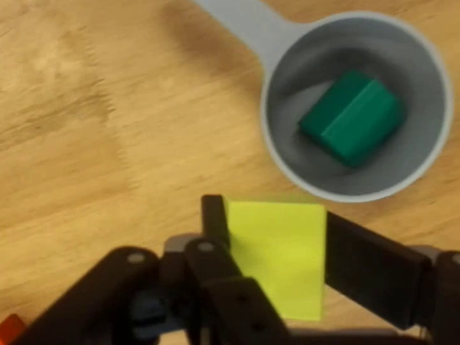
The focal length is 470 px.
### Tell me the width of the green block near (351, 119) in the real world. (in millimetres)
43

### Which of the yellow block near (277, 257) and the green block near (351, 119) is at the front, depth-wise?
yellow block

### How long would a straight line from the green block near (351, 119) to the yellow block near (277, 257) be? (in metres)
0.118

